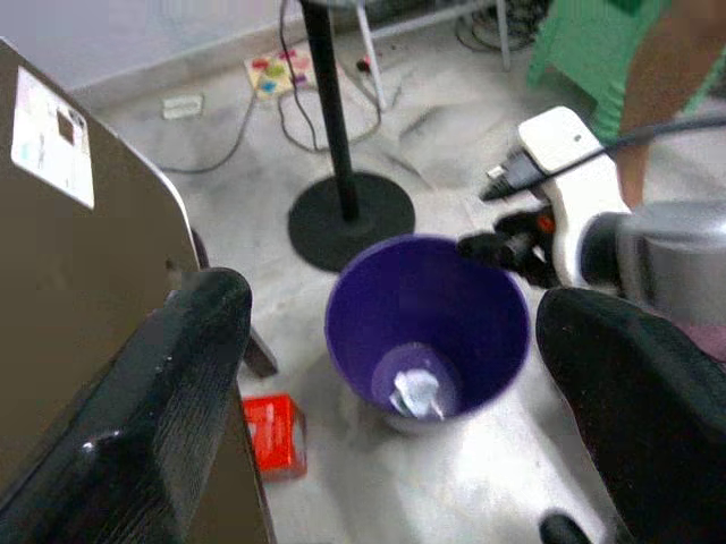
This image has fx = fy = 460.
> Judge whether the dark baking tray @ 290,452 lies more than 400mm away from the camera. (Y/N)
Not in frame
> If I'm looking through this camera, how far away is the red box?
About 723mm
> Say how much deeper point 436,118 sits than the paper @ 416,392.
About 389mm
